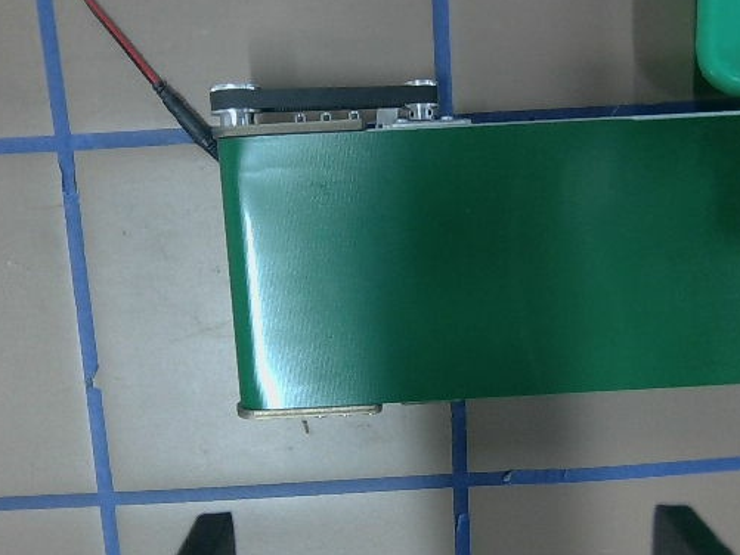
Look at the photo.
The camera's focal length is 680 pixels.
Seen from the camera, the spot at (364, 419) lies at a depth of 456mm.
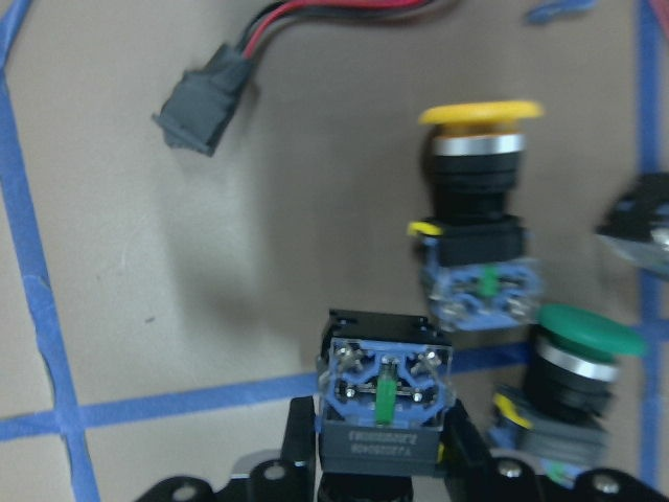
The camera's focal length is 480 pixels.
Seen from the camera, the spot at (32, 300) lies at a depth of 186mm.
